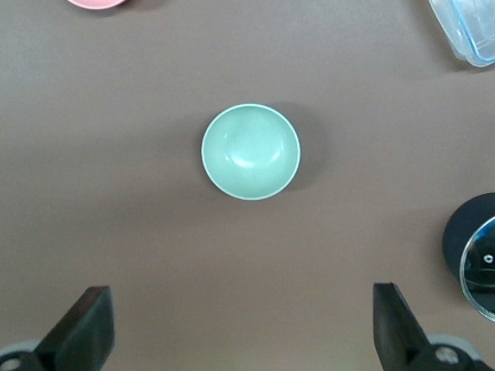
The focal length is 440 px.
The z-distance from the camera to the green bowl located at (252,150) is 654 millimeters.
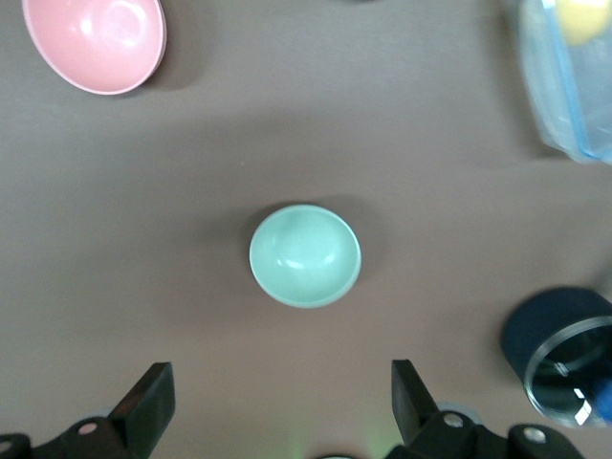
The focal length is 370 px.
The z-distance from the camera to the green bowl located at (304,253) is 500 millimeters.
